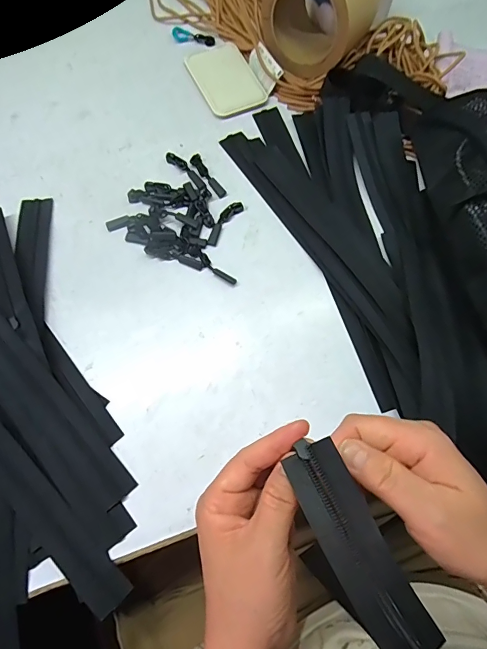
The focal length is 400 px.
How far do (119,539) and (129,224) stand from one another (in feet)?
0.93

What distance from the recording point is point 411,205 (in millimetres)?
424

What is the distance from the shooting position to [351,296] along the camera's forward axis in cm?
38.1

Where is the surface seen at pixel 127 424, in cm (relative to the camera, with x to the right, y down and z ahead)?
(-9.8, 8.5, 34.0)

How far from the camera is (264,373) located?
360mm

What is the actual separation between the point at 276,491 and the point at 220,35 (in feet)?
1.73

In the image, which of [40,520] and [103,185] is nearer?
[40,520]

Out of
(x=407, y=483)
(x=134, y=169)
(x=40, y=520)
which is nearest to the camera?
(x=407, y=483)

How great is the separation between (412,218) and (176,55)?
0.34 meters

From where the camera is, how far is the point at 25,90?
1.528 feet

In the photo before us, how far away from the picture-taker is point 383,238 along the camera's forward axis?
1.343 ft

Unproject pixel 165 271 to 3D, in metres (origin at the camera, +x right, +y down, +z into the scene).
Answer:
(-0.076, -0.052, 0.391)

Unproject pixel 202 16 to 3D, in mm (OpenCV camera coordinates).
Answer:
(-53, -394, 514)

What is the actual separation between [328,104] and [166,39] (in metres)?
0.23

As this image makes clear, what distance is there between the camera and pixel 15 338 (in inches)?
13.30

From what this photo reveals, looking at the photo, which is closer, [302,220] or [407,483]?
[407,483]

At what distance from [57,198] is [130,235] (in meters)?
0.09

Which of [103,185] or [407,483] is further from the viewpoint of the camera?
[103,185]

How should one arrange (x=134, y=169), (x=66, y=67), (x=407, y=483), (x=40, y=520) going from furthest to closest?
(x=66, y=67)
(x=134, y=169)
(x=40, y=520)
(x=407, y=483)

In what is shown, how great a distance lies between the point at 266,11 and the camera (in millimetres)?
429

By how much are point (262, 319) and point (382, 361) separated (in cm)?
11.5

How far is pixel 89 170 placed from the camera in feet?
1.40

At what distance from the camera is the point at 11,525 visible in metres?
0.30
